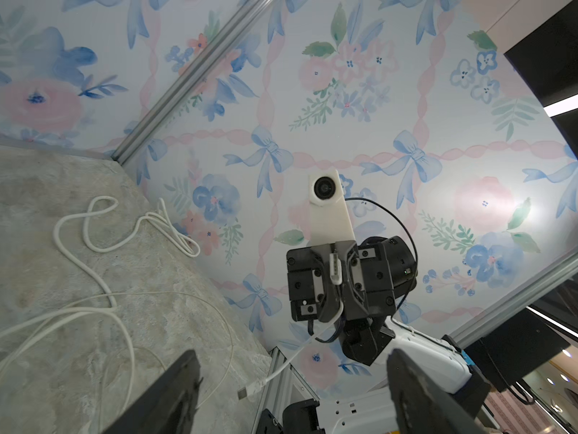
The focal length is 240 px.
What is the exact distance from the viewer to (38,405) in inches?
11.23

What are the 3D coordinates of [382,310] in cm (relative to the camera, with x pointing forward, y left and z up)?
(21.9, -8.6, -8.1)

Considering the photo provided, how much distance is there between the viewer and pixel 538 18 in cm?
136.1

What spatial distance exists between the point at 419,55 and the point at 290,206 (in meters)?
0.48

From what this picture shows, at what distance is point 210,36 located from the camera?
0.66 metres

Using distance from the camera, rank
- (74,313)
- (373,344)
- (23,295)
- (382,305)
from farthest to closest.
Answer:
(74,313)
(23,295)
(373,344)
(382,305)

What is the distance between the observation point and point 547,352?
65.5 cm

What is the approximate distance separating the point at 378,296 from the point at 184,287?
1.678ft

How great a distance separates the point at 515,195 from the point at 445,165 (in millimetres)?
182

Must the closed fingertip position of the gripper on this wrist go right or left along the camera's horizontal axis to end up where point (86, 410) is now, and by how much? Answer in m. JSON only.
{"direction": "left", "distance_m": 0.264}

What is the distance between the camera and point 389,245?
306 mm

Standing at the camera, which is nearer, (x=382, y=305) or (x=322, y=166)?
(x=382, y=305)

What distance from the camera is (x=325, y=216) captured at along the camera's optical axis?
25.3 centimetres

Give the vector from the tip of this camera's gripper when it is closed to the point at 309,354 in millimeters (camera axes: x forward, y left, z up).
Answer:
(652, -62, -350)

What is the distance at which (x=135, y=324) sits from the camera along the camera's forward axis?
1.445 ft

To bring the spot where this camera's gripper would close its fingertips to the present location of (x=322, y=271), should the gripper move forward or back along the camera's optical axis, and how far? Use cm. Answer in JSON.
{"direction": "forward", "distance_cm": 12.0}

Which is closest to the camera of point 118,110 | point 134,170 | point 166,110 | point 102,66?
point 102,66

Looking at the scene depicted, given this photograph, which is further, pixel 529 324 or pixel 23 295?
pixel 529 324

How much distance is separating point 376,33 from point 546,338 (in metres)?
0.91

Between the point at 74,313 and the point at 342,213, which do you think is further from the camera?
the point at 74,313

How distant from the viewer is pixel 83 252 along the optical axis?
1.475ft

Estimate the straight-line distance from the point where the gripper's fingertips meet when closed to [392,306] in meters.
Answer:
0.16

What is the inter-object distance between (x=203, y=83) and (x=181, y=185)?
0.28 m

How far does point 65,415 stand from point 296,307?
31.7cm

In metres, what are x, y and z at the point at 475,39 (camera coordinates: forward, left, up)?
(0.573, -0.445, 0.395)

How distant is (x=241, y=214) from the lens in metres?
0.72

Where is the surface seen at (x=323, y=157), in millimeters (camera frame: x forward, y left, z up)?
(665, -95, 150)
